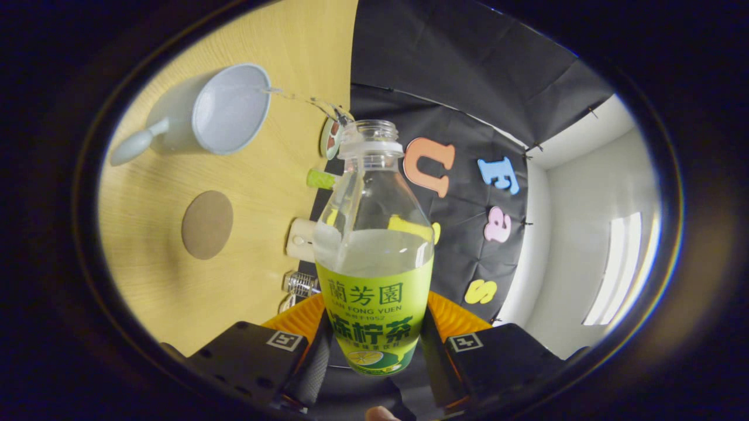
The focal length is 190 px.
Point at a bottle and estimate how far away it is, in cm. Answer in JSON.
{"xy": [373, 237], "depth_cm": 7.8}
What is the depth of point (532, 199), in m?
1.146
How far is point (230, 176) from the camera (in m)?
0.242
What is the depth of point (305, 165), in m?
0.620
